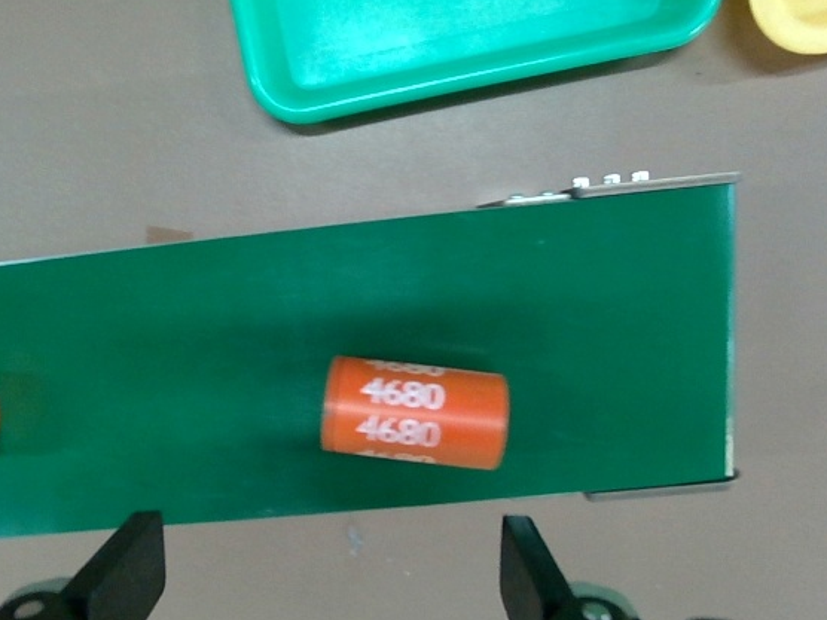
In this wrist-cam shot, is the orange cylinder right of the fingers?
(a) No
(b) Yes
(b) Yes
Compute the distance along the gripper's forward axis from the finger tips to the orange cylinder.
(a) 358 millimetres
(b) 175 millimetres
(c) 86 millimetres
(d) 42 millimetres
(c) 86 millimetres
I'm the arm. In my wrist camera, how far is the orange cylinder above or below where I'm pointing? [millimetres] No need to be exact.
Up: 10 millimetres
